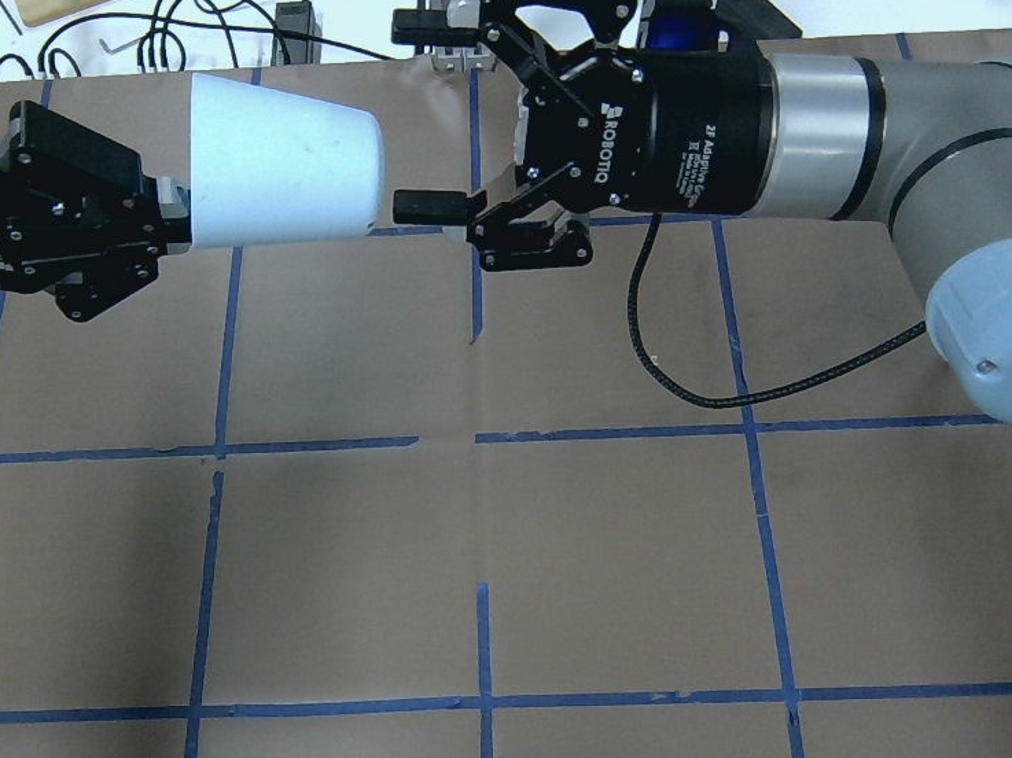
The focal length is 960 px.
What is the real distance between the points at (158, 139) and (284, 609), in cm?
49.9
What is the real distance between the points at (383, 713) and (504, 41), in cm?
54.1
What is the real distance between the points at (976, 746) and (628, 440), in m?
0.37
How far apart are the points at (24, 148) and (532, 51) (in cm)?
22.0
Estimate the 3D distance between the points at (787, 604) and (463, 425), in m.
0.32
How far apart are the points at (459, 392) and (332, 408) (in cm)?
12.0
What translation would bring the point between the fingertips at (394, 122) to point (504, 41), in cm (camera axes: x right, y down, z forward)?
5.1, -2.1, -4.1
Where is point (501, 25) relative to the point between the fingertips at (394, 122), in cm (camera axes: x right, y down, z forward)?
4.9, -2.6, -4.6
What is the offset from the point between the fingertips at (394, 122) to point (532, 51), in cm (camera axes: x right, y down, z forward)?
6.3, -1.8, -3.8
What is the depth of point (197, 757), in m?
0.78
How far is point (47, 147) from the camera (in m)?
0.40
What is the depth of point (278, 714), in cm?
79.2
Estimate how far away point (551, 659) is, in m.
0.80
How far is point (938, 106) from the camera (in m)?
0.43
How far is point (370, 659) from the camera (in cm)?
80.3
